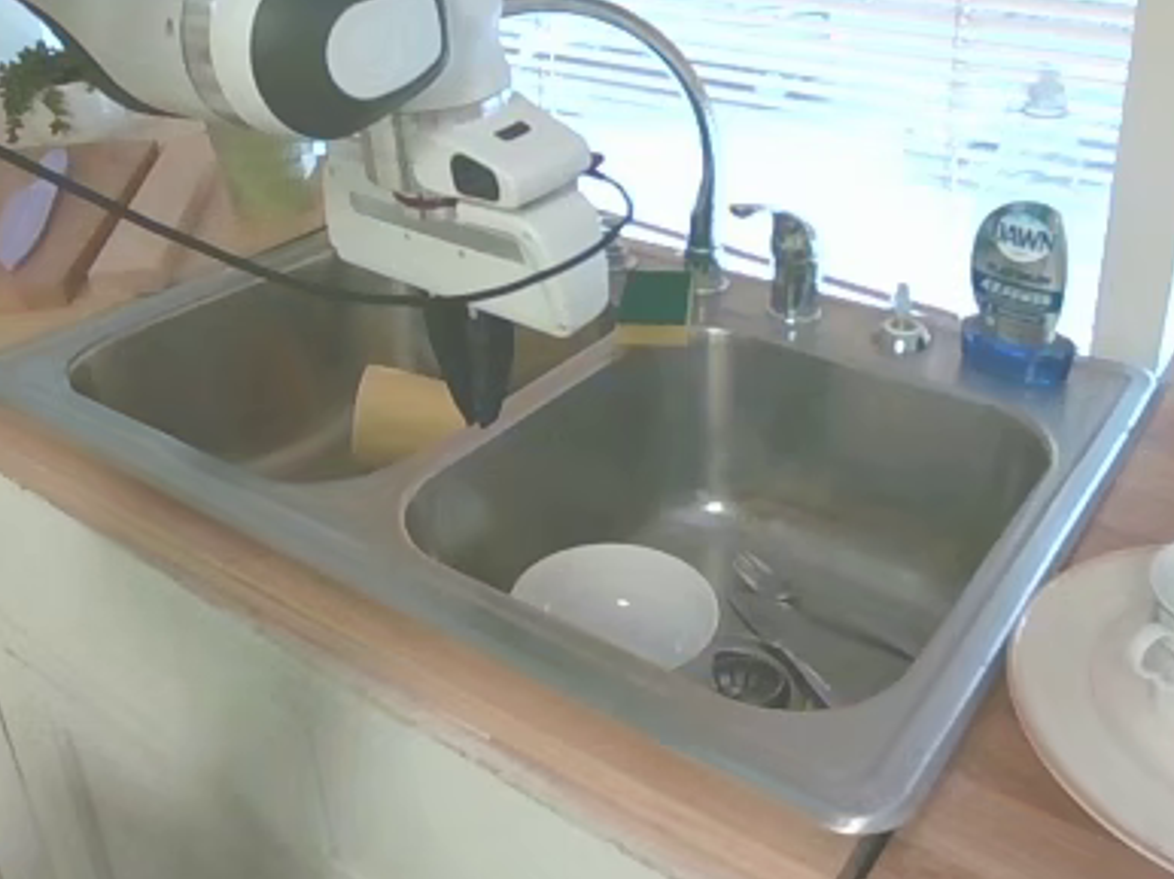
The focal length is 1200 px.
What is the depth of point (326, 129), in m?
0.541
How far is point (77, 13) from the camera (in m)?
0.555
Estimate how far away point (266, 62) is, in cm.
51.3
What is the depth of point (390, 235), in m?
0.707
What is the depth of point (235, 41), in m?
0.517
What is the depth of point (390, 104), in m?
0.550
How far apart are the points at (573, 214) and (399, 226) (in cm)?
12.4
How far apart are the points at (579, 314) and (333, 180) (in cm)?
18.9
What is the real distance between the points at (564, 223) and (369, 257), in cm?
16.4
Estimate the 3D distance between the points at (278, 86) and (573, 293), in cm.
19.0
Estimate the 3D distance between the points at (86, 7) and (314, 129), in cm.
12.7
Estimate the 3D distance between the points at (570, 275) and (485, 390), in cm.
13.0
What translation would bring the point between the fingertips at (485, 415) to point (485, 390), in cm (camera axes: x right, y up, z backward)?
0.5, 1.8, 3.1
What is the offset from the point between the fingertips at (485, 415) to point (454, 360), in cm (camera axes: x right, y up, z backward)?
-1.5, 3.6, 2.5
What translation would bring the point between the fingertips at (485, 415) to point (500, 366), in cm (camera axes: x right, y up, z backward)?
1.4, 3.3, 3.4
